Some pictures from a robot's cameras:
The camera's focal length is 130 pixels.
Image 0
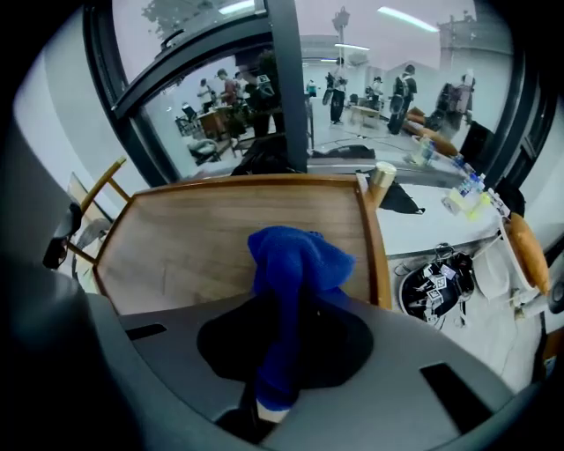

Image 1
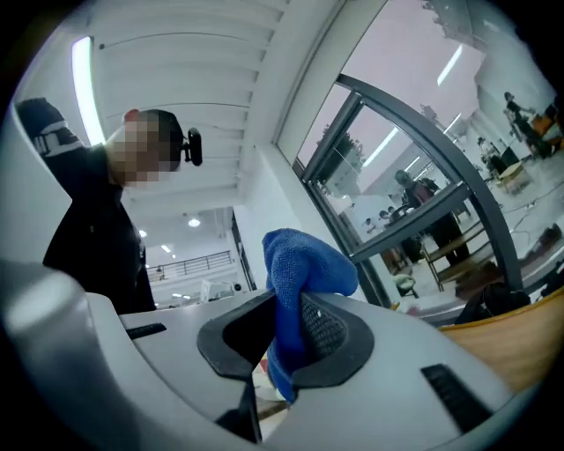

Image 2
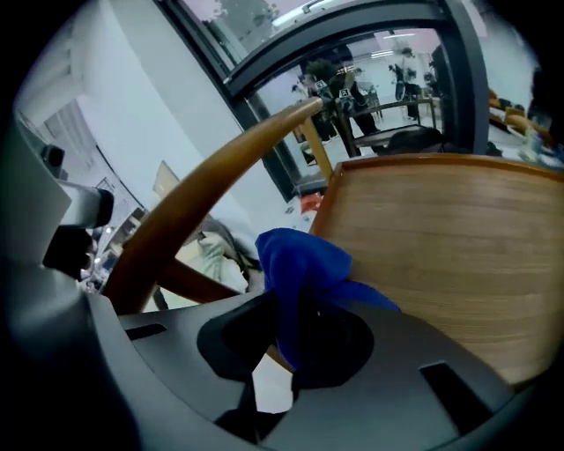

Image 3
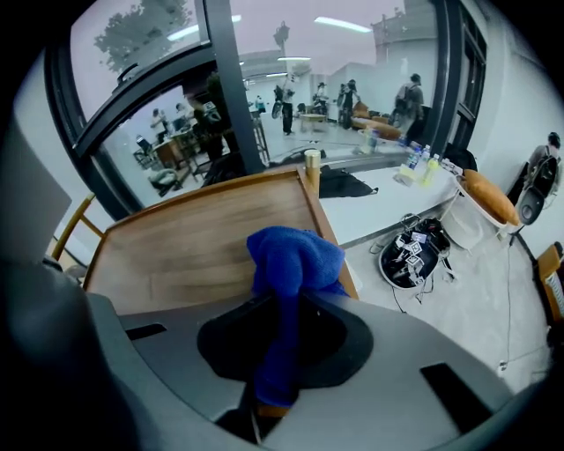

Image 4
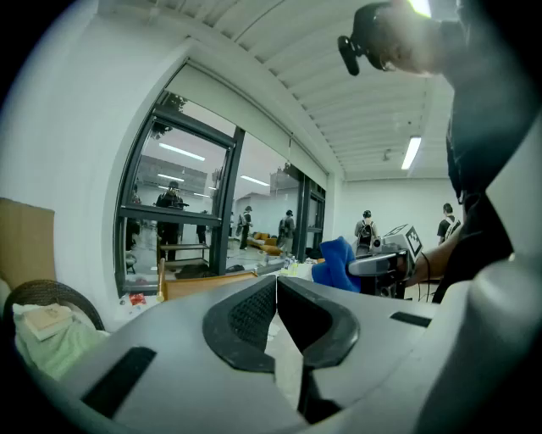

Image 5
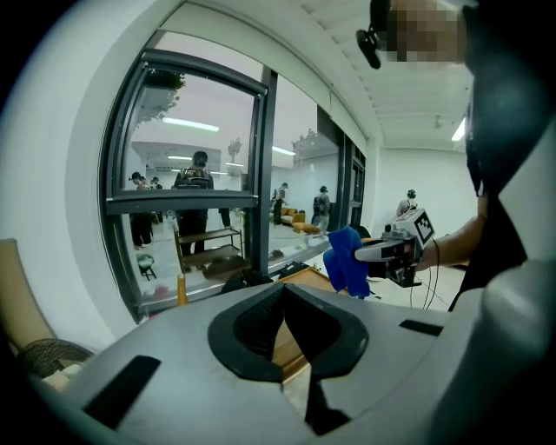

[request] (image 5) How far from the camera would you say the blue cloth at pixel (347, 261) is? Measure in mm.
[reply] 228 millimeters.
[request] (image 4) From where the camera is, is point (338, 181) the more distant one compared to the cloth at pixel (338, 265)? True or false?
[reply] True.
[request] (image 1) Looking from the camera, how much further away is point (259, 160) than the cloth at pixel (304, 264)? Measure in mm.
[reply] 1325 millimeters.
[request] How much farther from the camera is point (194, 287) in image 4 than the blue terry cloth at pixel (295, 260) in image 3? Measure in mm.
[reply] 535 millimeters.
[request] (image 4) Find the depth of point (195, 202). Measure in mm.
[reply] 1052 millimeters.
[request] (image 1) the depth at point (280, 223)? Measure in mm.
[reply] 1271 millimeters.
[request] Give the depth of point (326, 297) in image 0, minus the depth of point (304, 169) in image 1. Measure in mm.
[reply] -1136 millimeters.
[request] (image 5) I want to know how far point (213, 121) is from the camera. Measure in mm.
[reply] 631 millimeters.
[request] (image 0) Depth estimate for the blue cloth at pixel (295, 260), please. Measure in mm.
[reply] 96 millimeters.
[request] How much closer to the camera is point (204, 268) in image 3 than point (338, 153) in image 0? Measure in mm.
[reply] 576 millimeters.
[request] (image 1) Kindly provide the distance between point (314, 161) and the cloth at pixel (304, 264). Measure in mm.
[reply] 1168 millimeters.
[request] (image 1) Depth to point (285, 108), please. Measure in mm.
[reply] 1139 millimeters.
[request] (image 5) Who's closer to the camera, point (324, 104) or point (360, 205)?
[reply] Point (324, 104).
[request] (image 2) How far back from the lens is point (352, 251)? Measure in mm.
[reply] 133 millimeters.
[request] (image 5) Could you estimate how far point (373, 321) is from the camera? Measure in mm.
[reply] 45 millimeters.
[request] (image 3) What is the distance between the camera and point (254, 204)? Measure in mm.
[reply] 194 millimeters.
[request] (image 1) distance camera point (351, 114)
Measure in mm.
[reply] 715 millimeters.
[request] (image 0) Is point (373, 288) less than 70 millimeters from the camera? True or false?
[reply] False.
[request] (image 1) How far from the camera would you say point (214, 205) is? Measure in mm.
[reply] 2041 millimeters.
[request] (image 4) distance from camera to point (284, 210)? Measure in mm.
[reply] 2223 millimeters.
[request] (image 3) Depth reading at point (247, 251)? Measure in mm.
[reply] 147 millimeters.
